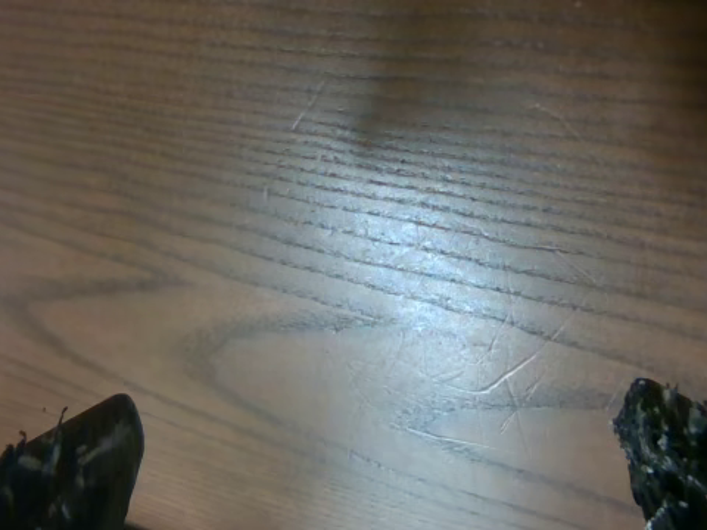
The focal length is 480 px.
Not the pixel distance, the real one: how far is the spot at pixel (x=267, y=72) from the spot at pixel (x=413, y=280), in millimeters? Leave out the unit. -> 78
What's the length of the vector from the spot at pixel (x=282, y=280) to the spot at pixel (x=69, y=274), in millimeters? Leave out the unit. -> 101
Camera-to-spot at pixel (x=323, y=477) range, in millimeters? Leave out the unit. -> 222
Report the point-to-point distance between the spot at pixel (x=451, y=292) and the spot at pixel (x=323, y=477). Report lengths in millimeters. Leave out the unit. -> 121
